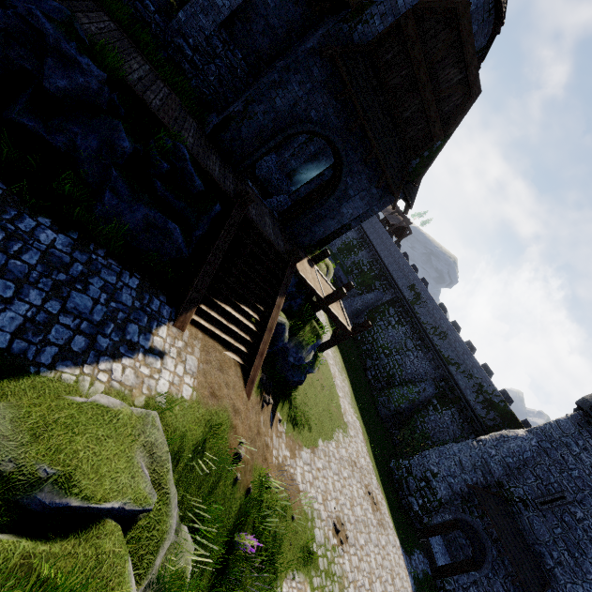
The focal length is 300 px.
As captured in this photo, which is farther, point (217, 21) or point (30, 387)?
point (217, 21)

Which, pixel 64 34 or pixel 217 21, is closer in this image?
pixel 64 34

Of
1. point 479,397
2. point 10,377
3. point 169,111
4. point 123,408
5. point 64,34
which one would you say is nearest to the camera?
point 10,377

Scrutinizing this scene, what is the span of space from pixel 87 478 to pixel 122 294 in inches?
148

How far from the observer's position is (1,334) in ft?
14.1

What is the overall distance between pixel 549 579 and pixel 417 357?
17.5 metres

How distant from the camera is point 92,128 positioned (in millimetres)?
6284

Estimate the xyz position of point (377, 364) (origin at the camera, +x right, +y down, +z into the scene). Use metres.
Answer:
(9.22, 7.71, 33.79)

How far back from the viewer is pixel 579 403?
20.5 meters

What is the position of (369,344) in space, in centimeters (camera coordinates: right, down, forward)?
(875, 581, 3575)

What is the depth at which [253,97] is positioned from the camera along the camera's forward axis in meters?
9.95

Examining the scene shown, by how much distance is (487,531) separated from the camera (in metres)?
19.7

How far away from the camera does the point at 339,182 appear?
40.6 feet

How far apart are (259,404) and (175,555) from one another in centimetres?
510

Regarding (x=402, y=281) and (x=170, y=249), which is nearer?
(x=170, y=249)

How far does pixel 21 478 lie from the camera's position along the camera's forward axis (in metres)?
3.41

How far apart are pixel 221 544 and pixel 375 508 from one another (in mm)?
13173

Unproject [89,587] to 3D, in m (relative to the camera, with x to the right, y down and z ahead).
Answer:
(-2.24, 3.17, 3.29)

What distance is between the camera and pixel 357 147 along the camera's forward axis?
11.7 meters

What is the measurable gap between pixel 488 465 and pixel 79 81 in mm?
28348

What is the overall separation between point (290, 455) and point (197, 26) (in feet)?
54.3

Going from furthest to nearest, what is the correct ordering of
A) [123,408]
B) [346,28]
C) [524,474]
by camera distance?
[524,474]
[346,28]
[123,408]

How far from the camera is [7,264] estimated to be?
482 centimetres
